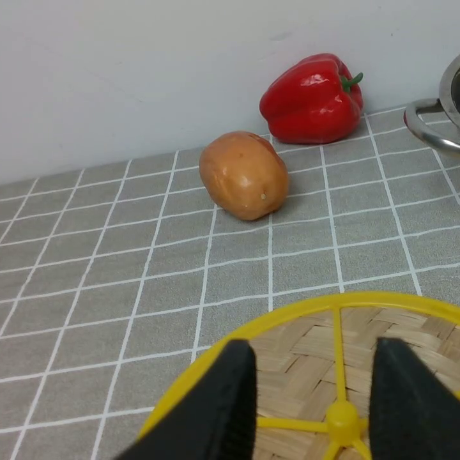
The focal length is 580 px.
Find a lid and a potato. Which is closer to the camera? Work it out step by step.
Lid: pixel (433, 345), depth ≈ 28.6 cm
Potato: pixel (243, 172), depth ≈ 39.4 cm
Compare the depths: 28.6 < 39.4
Closer to the camera: lid
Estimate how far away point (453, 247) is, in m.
0.36
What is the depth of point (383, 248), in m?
0.37
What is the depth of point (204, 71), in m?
0.49
